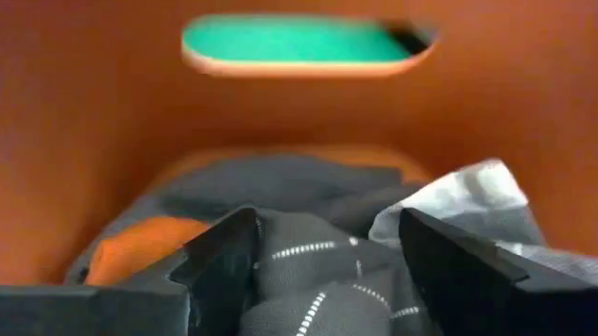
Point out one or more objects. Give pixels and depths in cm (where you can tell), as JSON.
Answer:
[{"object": "dark grey dashed cloth", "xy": [316, 272], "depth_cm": 8.7}, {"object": "pale checked cloth", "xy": [467, 200], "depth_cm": 10.4}, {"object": "rust-orange cloth", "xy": [137, 247]}]

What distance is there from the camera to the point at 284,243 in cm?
9.1

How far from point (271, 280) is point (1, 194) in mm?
89

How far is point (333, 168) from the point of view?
144 mm

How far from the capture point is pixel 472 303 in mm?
69

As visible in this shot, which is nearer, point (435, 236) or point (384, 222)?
point (435, 236)

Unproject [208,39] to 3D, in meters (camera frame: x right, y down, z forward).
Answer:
(-0.051, -0.072, 0.172)

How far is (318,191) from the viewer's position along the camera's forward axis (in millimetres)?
138

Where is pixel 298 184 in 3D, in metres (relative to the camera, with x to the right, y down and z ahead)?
(0.000, 0.007, 0.138)

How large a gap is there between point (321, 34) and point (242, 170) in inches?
3.62

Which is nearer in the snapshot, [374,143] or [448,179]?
[448,179]

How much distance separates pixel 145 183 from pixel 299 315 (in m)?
0.114

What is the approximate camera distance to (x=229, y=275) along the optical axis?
79 millimetres

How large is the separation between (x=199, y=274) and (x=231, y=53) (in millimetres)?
138

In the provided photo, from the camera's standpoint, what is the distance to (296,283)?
0.084 meters

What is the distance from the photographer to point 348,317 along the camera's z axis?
0.249 ft

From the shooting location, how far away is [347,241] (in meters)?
0.094

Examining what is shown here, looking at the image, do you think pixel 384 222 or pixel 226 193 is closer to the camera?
pixel 384 222
